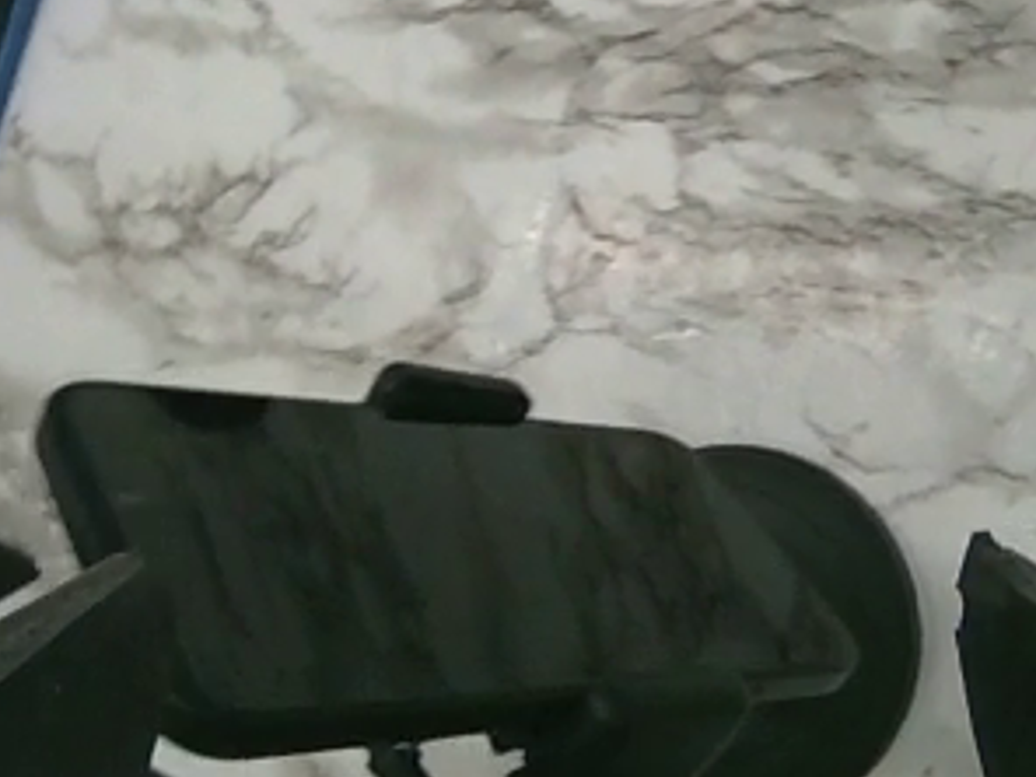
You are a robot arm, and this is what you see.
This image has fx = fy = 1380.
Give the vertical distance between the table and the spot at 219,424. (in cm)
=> 23.0 centimeters
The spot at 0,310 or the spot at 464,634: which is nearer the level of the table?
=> the spot at 0,310
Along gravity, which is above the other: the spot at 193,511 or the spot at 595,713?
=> the spot at 193,511
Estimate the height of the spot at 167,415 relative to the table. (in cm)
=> 23.8 centimeters
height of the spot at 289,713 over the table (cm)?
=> 25.2 centimeters
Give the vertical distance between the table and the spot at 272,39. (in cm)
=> 0.0 centimeters
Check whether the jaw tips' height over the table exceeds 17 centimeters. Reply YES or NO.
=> YES
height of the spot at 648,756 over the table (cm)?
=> 19.3 centimeters
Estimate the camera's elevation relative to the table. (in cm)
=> 39.7 centimeters
